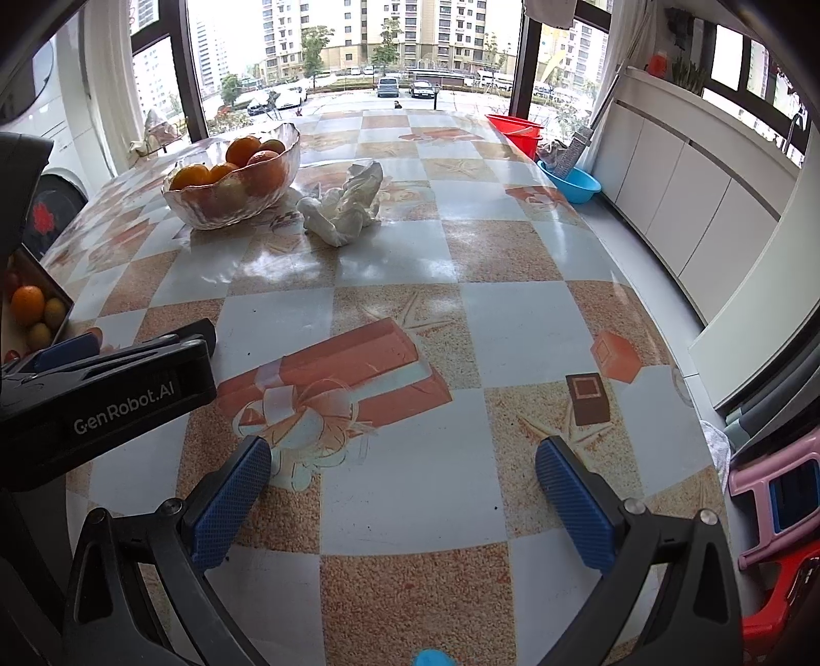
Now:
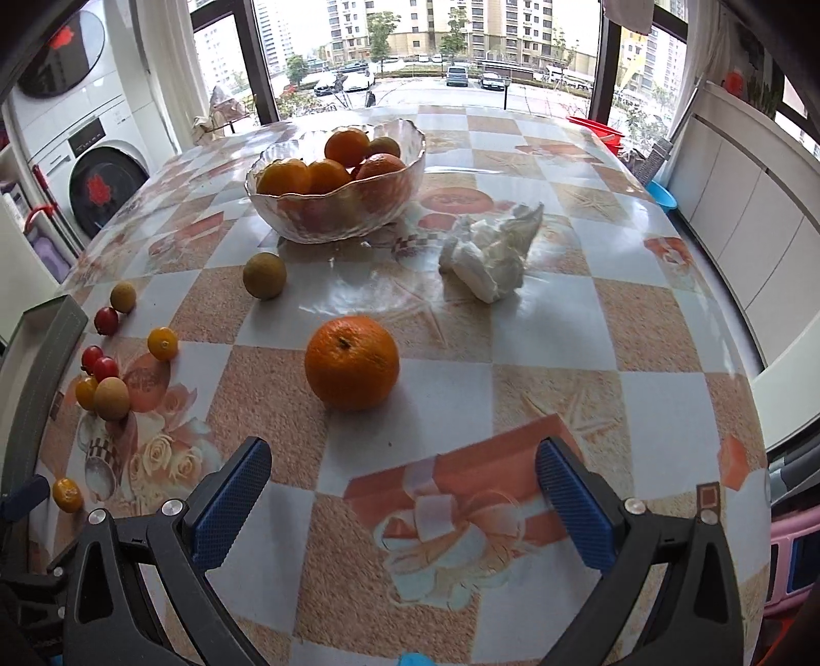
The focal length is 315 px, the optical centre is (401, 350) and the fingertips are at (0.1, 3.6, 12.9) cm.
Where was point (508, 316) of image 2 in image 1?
[354, 254]
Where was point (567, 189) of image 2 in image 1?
[437, 162]
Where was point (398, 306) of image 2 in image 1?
[267, 260]
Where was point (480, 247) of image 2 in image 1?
[327, 204]
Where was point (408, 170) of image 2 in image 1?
[278, 159]
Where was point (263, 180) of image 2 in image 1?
[173, 182]
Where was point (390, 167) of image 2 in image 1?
[265, 159]
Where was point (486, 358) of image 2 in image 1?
[330, 284]
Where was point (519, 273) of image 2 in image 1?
[366, 222]
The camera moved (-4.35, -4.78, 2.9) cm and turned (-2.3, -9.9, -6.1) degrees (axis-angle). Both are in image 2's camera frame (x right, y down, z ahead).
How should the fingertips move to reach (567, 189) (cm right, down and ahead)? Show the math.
In image 1: (437, 162)
Lens distortion: too large to triangulate
Depth by eye ≈ 21.7 cm
Right of the camera ≈ 14.2 cm
Down from the camera ≈ -13.7 cm
From the fingertips = (right, down, depth) - fingertips = (14.2, -13.7, 21.7) - (0.1, 3.6, 12.9) = (14.1, -17.3, 8.8) cm
Between the fingers? no
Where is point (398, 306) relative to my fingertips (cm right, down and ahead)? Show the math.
In image 1: (267, 260)
Lens distortion: too large to triangulate
Depth by eye ≈ 15.8 cm
Right of the camera = (x - centre x) × depth / focal length = (398 - 401) × 15.8 / 315 = -0.2 cm
Down from the camera = (y - centre y) × depth / focal length = (306 - 350) × 15.8 / 315 = -2.2 cm
From the fingertips = (right, down, depth) - fingertips = (-0.2, -2.2, 15.8) - (0.1, 3.6, 12.9) = (-0.3, -5.8, 2.9) cm
Between the fingers? no
